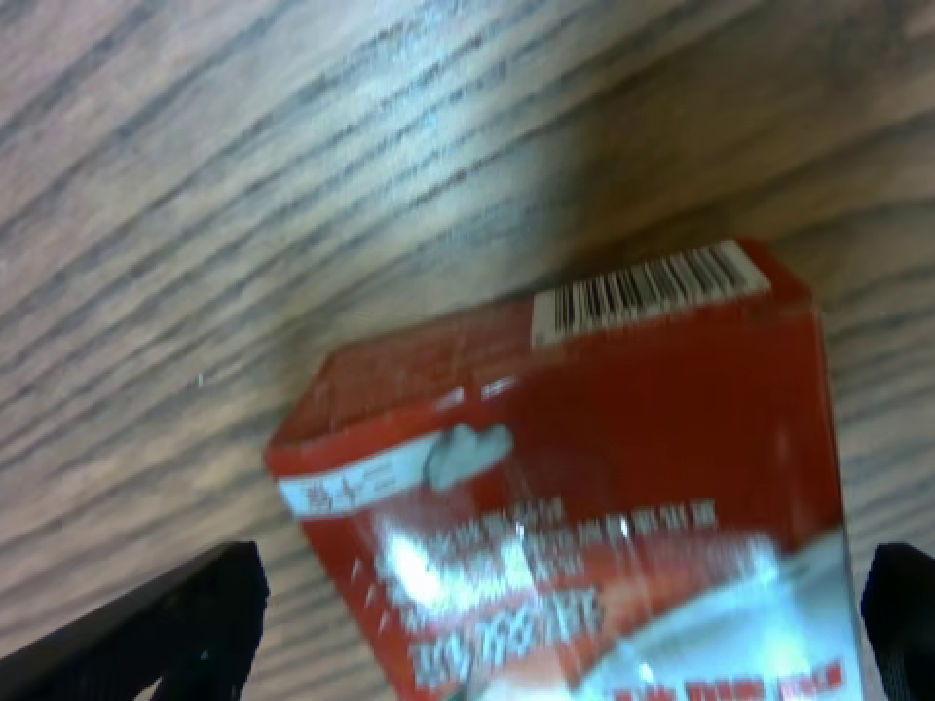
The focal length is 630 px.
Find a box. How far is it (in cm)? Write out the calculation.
Location: (550, 458)
Edges: (305, 529), (835, 464)
Span in pixels = sqrt((835 - 305)**2 + (529 - 464)**2) = 534 px
Physical span ~ 6.9 cm
Distance = focal length * physical span / span in pixels = 630 * 6.9 / 534 = 8.1 cm
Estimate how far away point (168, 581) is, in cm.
7.7
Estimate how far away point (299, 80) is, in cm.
9.1
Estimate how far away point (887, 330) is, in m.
0.104
